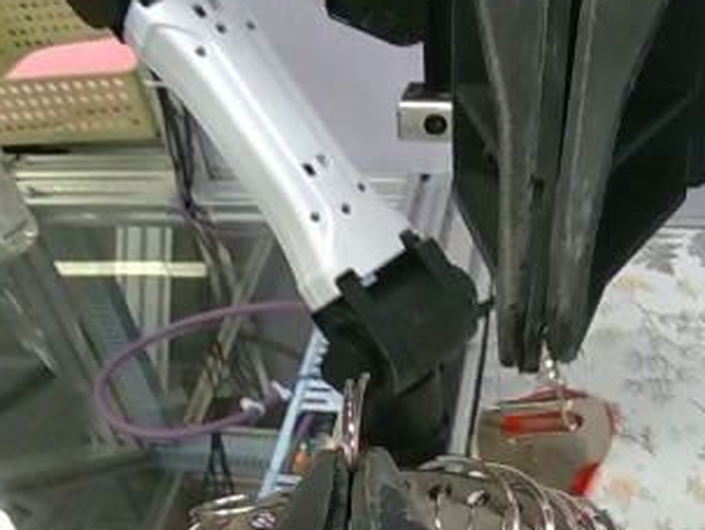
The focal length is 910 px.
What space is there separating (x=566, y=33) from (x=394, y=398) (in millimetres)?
400

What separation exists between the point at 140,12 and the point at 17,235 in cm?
39.7

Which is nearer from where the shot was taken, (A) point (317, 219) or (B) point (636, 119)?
(B) point (636, 119)

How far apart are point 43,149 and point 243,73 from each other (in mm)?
555

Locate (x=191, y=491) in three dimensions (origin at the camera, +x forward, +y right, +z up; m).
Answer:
(0.602, -0.108, -0.153)

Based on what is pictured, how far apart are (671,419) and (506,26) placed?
0.481m

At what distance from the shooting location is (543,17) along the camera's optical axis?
17.0cm

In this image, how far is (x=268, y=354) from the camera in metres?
0.698

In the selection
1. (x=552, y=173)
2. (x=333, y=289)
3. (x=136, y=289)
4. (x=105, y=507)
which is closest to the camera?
(x=552, y=173)

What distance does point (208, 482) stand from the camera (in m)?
0.607

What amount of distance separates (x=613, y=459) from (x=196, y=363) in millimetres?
317

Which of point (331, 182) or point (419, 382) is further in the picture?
point (419, 382)

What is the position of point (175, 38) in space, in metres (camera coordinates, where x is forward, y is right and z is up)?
(0.501, -0.095, 0.120)

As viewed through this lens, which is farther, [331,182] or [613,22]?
[331,182]

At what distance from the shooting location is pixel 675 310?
2.196ft

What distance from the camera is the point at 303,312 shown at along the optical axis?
728 mm

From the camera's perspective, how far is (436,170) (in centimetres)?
84.4

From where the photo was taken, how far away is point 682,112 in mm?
203

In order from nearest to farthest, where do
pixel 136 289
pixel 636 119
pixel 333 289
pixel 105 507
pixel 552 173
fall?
pixel 552 173 < pixel 636 119 < pixel 333 289 < pixel 105 507 < pixel 136 289

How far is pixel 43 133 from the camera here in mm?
987

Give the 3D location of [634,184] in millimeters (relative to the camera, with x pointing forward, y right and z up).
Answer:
(199, 61, 17)

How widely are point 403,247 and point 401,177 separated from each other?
0.331 m

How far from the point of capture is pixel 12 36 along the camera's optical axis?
117.1cm
